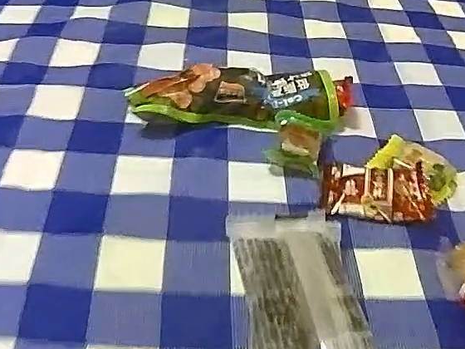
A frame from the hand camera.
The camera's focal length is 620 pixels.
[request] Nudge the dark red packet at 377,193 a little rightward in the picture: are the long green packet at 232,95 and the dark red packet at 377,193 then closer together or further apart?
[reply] further apart
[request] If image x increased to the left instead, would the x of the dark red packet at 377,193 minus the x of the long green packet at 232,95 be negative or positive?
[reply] negative
